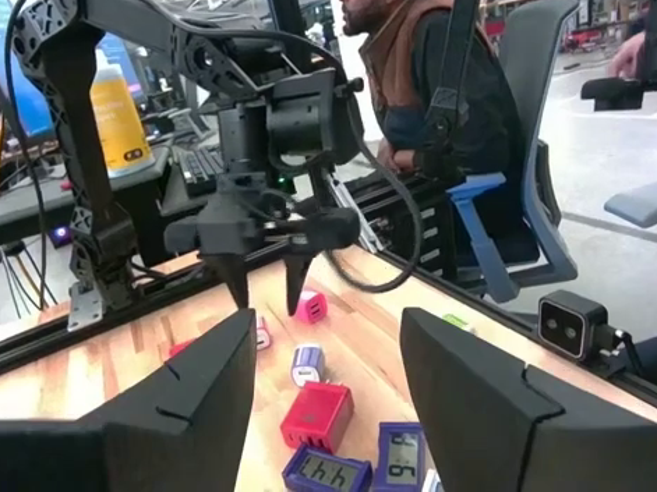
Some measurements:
Input: Jaw opening for the red plastic plug block at (321, 410)? Use cm. Just the number.
Output: 5.3
Input: What's the depth to the red plastic plug block at (321, 410)? Use cm. Just the number.
Output: 38.5
